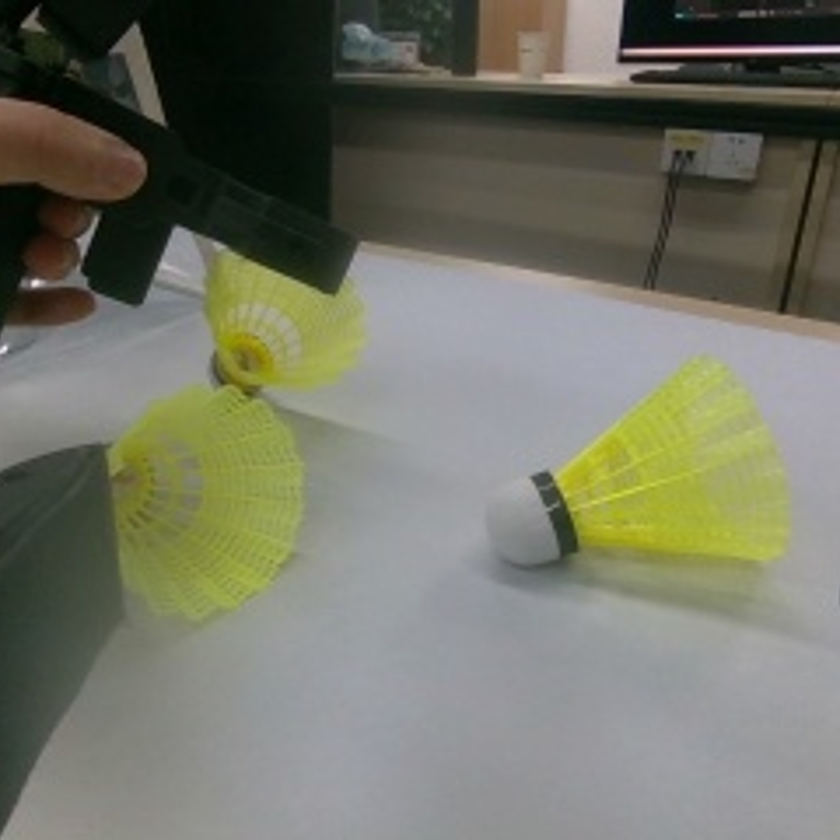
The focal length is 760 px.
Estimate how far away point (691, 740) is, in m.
0.177
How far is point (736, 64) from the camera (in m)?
1.681
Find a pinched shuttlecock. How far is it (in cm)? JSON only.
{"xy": [274, 323], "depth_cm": 31.3}
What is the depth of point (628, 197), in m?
1.576
